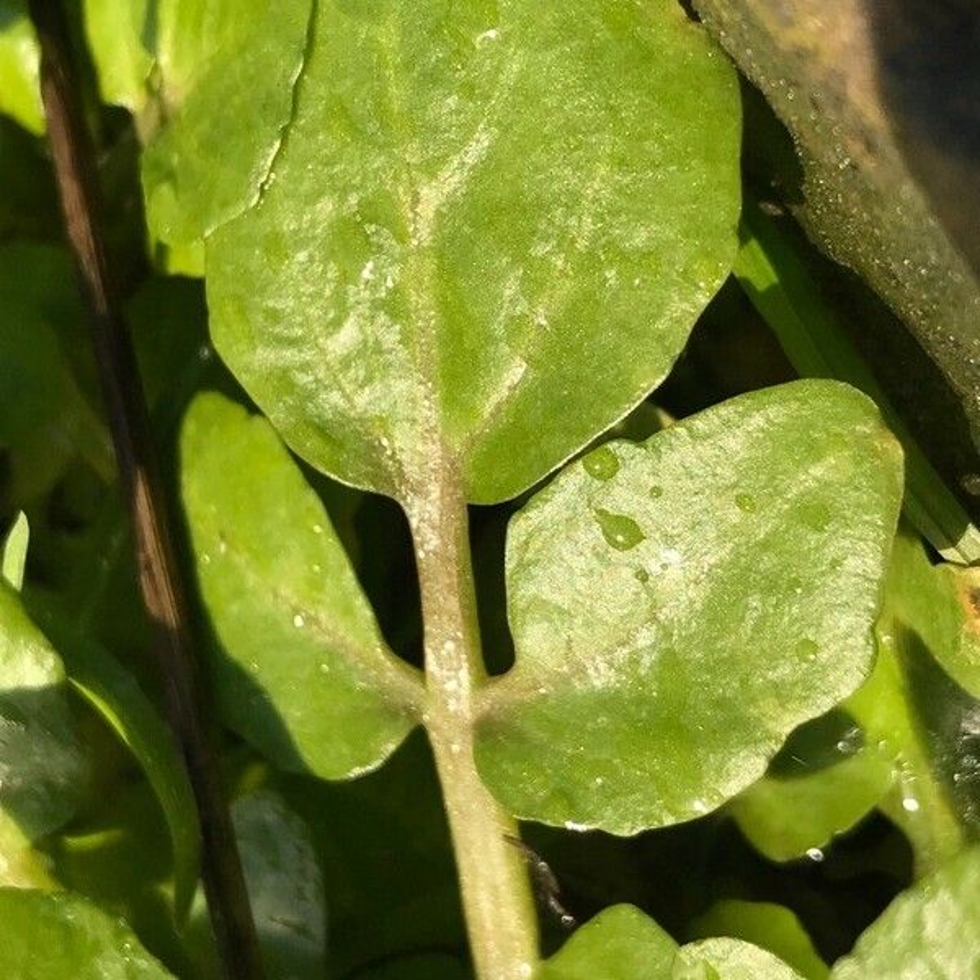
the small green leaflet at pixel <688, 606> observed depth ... 83 mm.
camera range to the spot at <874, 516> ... 82 mm.
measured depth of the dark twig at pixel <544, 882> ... 91 mm.
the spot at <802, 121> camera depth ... 88 mm.
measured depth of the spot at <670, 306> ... 84 mm.
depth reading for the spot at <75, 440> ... 96 mm.
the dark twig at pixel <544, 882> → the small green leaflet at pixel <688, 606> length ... 14 mm.
